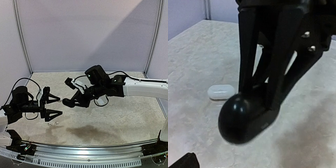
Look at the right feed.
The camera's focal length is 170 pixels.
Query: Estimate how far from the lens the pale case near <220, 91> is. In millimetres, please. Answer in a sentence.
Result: Relative to the camera, the pale case near <220, 91> sits at a depth of 400 millimetres.
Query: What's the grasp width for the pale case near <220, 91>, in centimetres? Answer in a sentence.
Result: To grasp the pale case near <220, 91>, the gripper must open about 3.9 centimetres.
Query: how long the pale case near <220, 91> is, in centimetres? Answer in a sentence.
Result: Measured end to end, the pale case near <220, 91> is approximately 6.6 centimetres.
